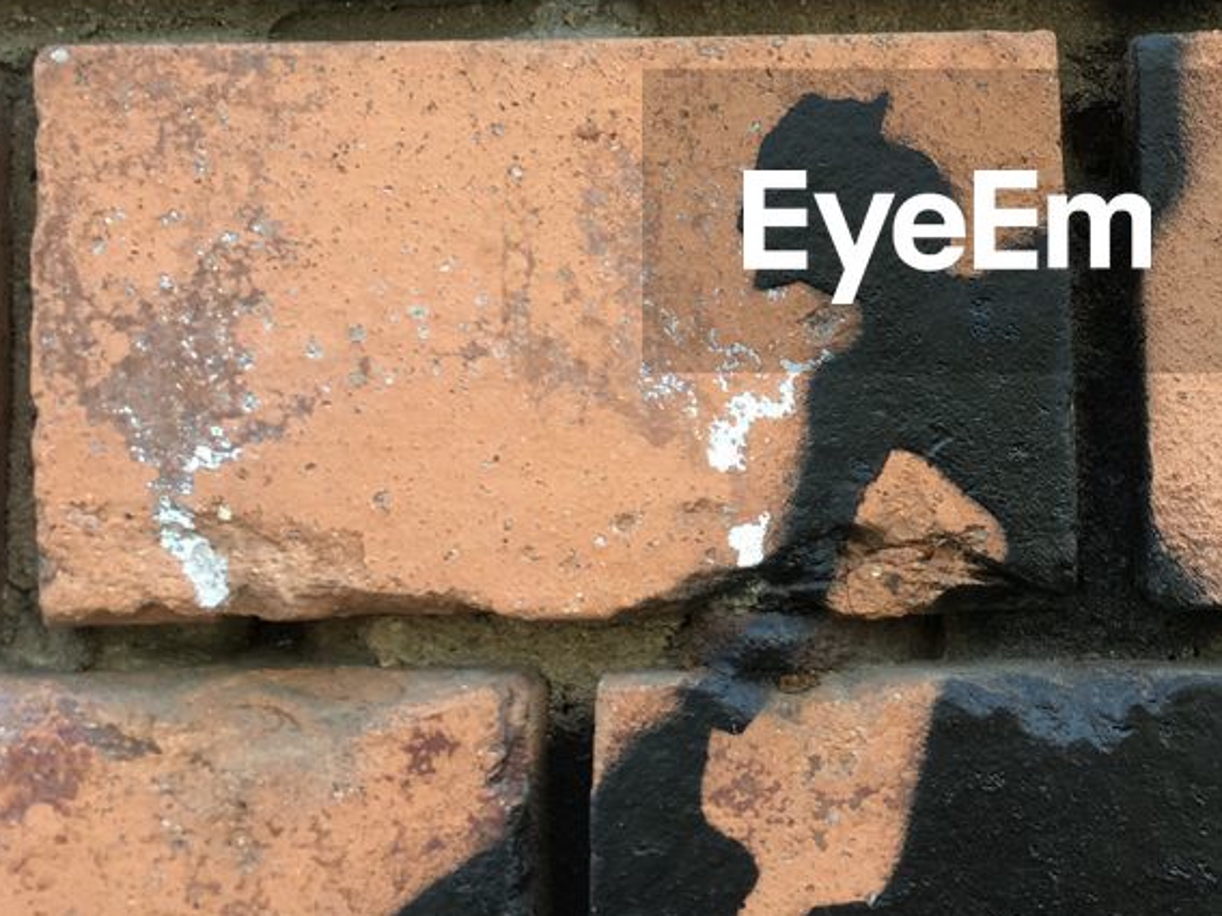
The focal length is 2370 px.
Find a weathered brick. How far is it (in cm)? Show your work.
Pixel: (522, 326)
Endpoints: (35, 326), (1061, 335)
Size in the image = sqrt((1061 - 35)^2 + (335 - 326)^2) = 1026 px
True size: about 11.2 cm
Depth = focal length * true size / size in the image = 2370 * 11.2 / 1026 = 25.9 cm
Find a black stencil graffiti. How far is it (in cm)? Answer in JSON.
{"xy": [1087, 802], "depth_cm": 25.7}
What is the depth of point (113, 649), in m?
0.269
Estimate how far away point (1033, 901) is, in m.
0.257
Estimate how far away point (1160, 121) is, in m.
0.257
